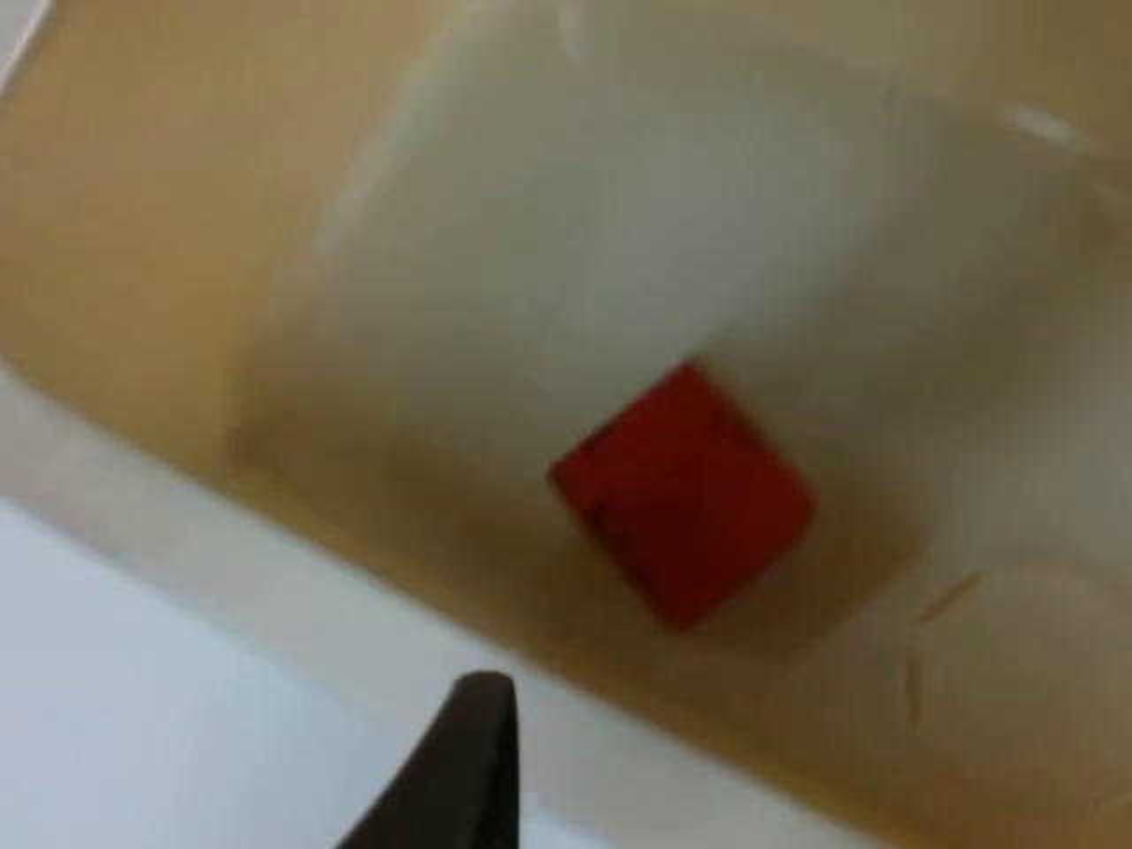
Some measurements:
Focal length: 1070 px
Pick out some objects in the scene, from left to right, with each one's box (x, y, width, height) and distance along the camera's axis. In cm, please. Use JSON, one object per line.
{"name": "beige plastic container", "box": [0, 0, 1132, 849], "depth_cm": 35.5}
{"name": "red cube", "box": [550, 364, 264, 266], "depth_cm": 31.1}

